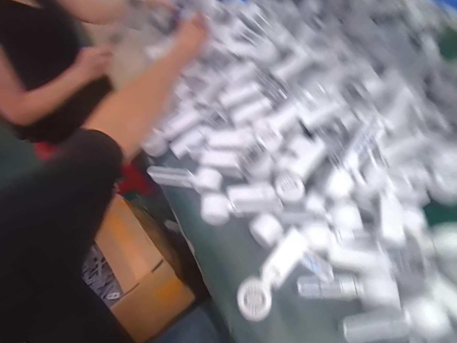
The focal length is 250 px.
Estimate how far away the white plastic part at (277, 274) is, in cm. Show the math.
Endpoints: (297, 229), (243, 317)
Actual size ≈ 17.9 cm
Size in the image = √((297 - 243)² + (317 - 229)²) = 103 px
Depth = focal length × actual size / size in the image = 250 × 17.9 / 103 = 43.4 cm
